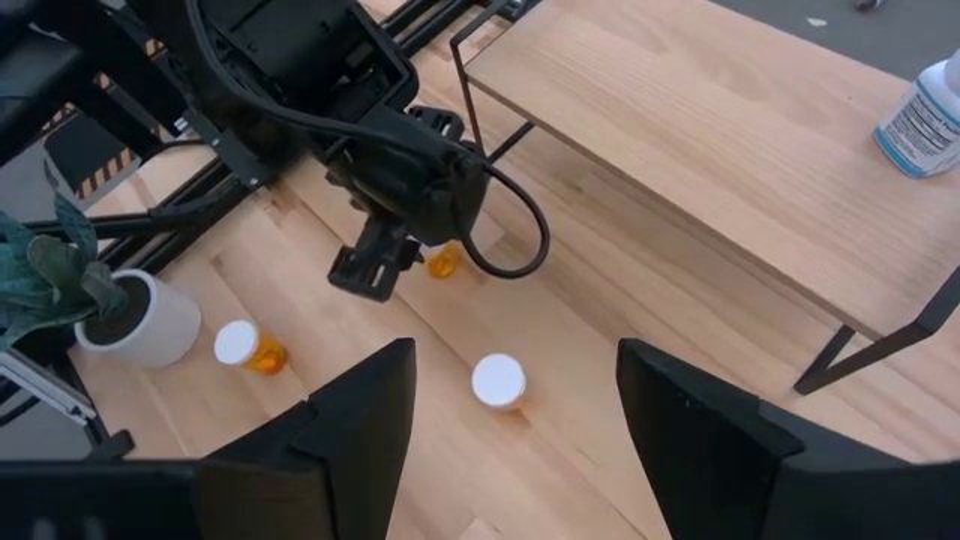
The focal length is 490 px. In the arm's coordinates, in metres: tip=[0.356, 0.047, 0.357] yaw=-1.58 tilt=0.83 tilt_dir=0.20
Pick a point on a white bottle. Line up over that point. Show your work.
White bottle: at (918, 134)
Spot straight below the gripper: (578, 469)
Offset right in the image ~ 0.246 m
Offset up in the image ~ 0.192 m
Image right, in the arm's axes = (cos(yaw), sin(yaw)) = (cos(-1.58), sin(-1.58)) = (-0.009, -1.000)
Image up, in the arm's axes = (-sin(yaw), cos(yaw)) = (1.000, -0.009)
Move = offset right * image right + offset up * image up = 0.246 * (-0.009, -1.000) + 0.192 * (1.000, -0.009) = (0.190, -0.248) m
Goal = tip + move = (0.356, 0.047) + (0.190, -0.248) = (0.546, -0.201) m
Length of the move = sqrt(0.190**2 + (-0.248)**2) = 0.312 m
Lined up to begin with (within 0.02 m)? 0.312 >= 0.02, so no
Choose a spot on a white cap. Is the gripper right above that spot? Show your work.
White cap: at (498, 375)
Spot straight below the gripper: (578, 469)
Offset right in the image ~ -0.059 m
Offset up in the image ~ 0.071 m
Image right, in the arm's axes = (cos(yaw), sin(yaw)) = (cos(-1.58), sin(-1.58)) = (-0.009, -1.000)
Image up, in the arm's axes = (-sin(yaw), cos(yaw)) = (1.000, -0.009)
Move = offset right * image right + offset up * image up = -0.059 * (-0.009, -1.000) + 0.071 * (1.000, -0.009) = (0.072, 0.058) m
Goal = tip + move = (0.356, 0.047) + (0.072, 0.058) = (0.428, 0.105) m
Length of the move = sqrt(0.072**2 + 0.058**2) = 0.092 m
Lined up (within 0.02 m)? 0.092 >= 0.02, so no
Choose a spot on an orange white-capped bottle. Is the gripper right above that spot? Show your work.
Orange white-capped bottle: at (248, 350)
Spot straight below the gripper: (578, 469)
Offset right in the image ~ -0.302 m
Offset up in the image ~ 0.106 m
Image right, in the arm's axes = (cos(yaw), sin(yaw)) = (cos(-1.58), sin(-1.58)) = (-0.009, -1.000)
Image up, in the arm's axes = (-sin(yaw), cos(yaw)) = (1.000, -0.009)
Move = offset right * image right + offset up * image up = -0.302 * (-0.009, -1.000) + 0.106 * (1.000, -0.009) = (0.109, 0.301) m
Goal = tip + move = (0.356, 0.047) + (0.109, 0.301) = (0.465, 0.348) m
Length of the move = sqrt(0.109**2 + 0.301**2) = 0.320 m
Lined up (within 0.02 m)? 0.320 >= 0.02, so no
